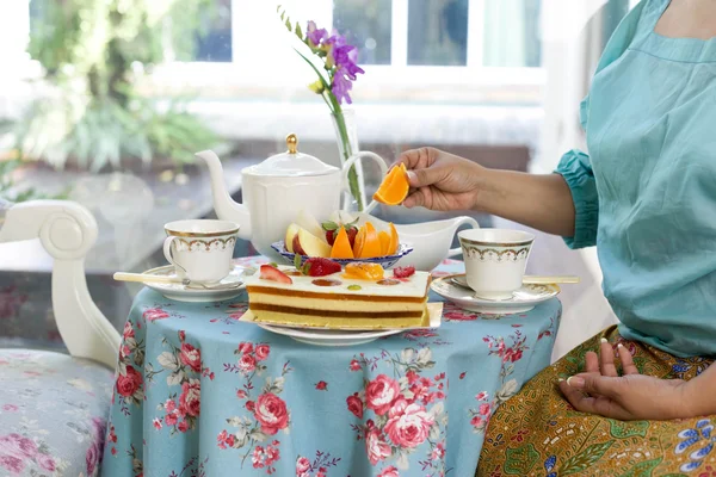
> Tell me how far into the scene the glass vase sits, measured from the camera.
About 1.74 meters
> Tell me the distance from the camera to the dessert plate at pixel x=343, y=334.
About 1.41 meters
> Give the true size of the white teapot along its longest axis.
About 0.22 meters
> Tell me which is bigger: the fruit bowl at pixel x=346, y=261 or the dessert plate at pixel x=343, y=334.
The dessert plate
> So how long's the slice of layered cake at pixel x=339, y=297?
About 0.18 meters
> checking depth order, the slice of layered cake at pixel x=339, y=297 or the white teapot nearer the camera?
The slice of layered cake
